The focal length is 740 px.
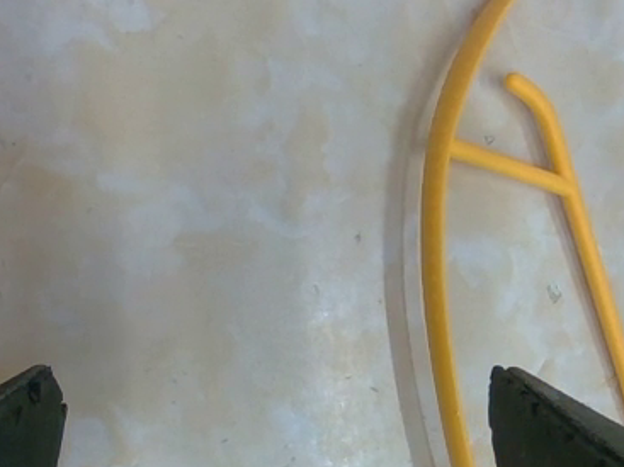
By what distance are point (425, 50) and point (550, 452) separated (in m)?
0.177

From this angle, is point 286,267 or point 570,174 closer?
point 286,267

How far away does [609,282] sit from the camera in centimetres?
28.8

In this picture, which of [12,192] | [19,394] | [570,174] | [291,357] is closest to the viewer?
[19,394]

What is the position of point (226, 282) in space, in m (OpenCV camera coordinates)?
(-0.027, 0.016, 0.229)

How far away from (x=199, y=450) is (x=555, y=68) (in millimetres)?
190

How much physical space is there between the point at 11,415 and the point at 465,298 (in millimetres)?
179

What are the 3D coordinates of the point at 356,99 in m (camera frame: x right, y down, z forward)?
(0.014, -0.044, 0.251)

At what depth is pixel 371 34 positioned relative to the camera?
255 mm

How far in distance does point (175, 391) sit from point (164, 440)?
0.050ft

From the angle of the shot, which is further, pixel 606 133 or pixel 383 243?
pixel 606 133

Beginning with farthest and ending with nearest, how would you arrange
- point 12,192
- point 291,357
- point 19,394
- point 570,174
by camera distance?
point 570,174
point 291,357
point 12,192
point 19,394

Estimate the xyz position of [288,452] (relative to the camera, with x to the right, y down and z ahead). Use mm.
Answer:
(-8, 71, 233)

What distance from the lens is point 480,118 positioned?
0.270 metres

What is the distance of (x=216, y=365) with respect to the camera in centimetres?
22.6

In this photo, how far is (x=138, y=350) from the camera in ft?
0.711

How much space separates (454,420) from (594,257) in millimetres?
85

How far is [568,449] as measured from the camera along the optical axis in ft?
0.357

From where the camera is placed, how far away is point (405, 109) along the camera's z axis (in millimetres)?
258

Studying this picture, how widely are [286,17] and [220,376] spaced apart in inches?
4.61

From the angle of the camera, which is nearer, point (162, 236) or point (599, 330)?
point (162, 236)

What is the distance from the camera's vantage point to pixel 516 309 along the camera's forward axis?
0.270 meters

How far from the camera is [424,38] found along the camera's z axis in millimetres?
263
